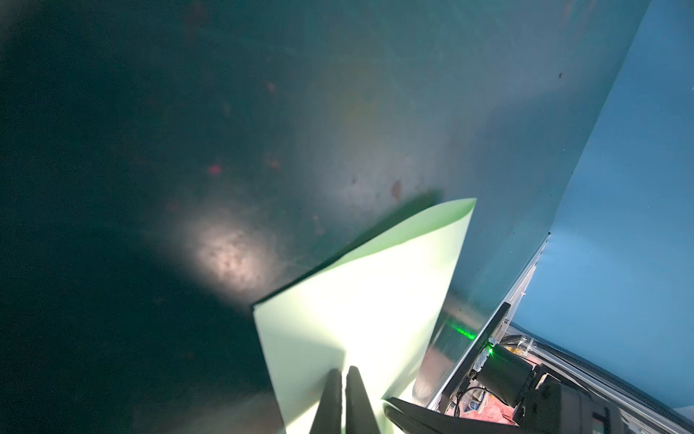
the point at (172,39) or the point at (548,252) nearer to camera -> the point at (172,39)
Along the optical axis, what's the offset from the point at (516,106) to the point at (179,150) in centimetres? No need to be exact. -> -8 centimetres
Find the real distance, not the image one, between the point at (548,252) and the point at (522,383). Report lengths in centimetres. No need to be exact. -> 29 centimetres
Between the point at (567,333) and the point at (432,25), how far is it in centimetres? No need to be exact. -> 74 centimetres
